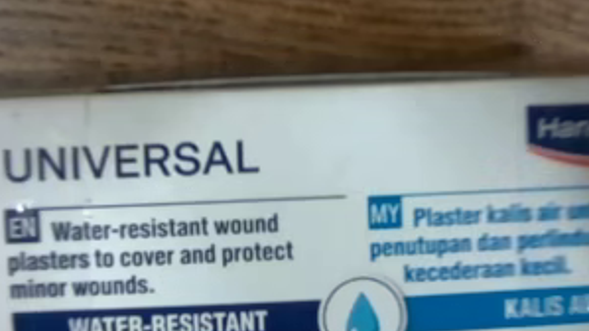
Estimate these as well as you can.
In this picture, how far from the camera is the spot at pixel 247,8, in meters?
Roughly 0.093 meters.
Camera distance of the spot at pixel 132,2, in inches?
The camera is 3.6 inches from the spot at pixel 132,2.
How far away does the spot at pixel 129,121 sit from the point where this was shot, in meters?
It's 0.062 meters away.
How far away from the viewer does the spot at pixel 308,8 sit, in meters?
Around 0.093 meters.
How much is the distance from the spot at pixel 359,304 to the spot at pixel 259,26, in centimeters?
Around 4.7 centimeters.
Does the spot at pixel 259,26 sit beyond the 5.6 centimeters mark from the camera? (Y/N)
Y
